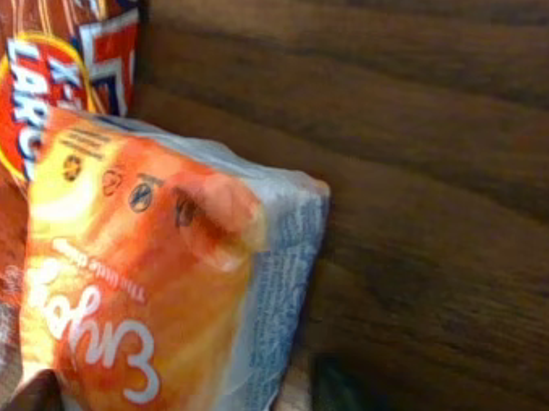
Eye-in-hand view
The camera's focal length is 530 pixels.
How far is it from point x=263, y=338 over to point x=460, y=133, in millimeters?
about 44 mm
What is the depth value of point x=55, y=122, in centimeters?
about 9.1 cm
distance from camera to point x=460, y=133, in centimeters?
about 8.8 cm
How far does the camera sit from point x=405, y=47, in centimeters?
about 9.1 cm
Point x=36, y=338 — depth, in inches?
about 3.3 in
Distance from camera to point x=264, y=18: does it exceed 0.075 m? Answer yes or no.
yes
